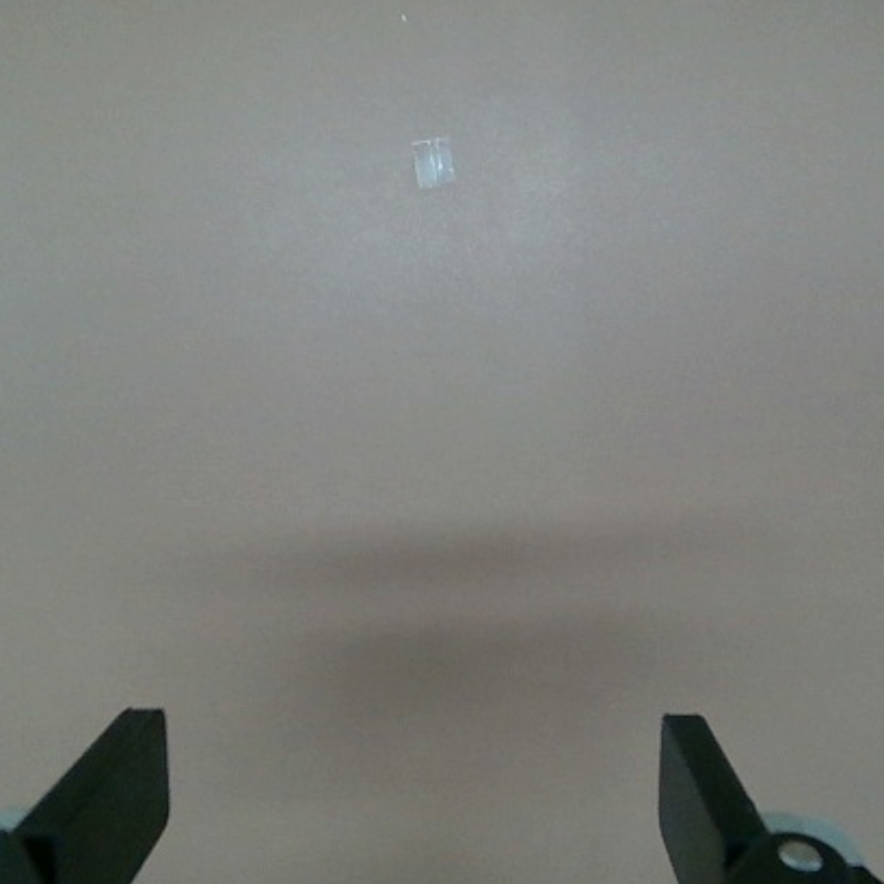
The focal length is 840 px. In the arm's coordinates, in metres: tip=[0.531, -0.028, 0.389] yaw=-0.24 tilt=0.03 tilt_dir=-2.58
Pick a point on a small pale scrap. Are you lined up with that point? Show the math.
Small pale scrap: pixel (431, 154)
Spot straight below the gripper: (466, 443)
Error right in the picture ≈ -0.020 m
Error up in the picture ≈ 0.187 m
Picture right, in the arm's axes = (cos(yaw), sin(yaw)) = (cos(-0.24), sin(-0.24)) = (0.971, -0.238)
Picture up, in the arm's axes = (-sin(yaw), cos(yaw)) = (0.238, 0.971)
Move = error right * picture right + error up * picture up = -0.020 * (0.971, -0.238) + 0.187 * (0.238, 0.971) = (0.025, 0.186) m
Target = tip + move = (0.531, -0.028) + (0.025, 0.186) = (0.556, 0.158) m
Length of the move = sqrt(0.025^2 + 0.186^2) = 0.188 m
Lined up (within 0.02 m)? 0.188 >= 0.02, so no
